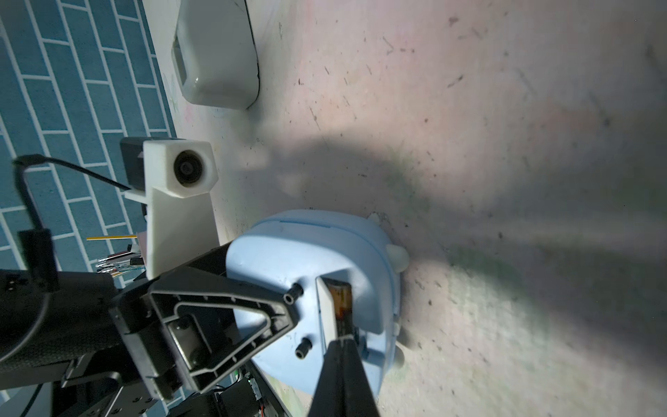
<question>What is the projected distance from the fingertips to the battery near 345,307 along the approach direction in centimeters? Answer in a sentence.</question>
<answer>It's 1.2cm.</answer>
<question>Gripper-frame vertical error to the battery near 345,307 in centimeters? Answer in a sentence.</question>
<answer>Offset is 1.0cm up.</answer>
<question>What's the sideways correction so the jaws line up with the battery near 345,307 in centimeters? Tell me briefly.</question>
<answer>About 0.3cm right.</answer>
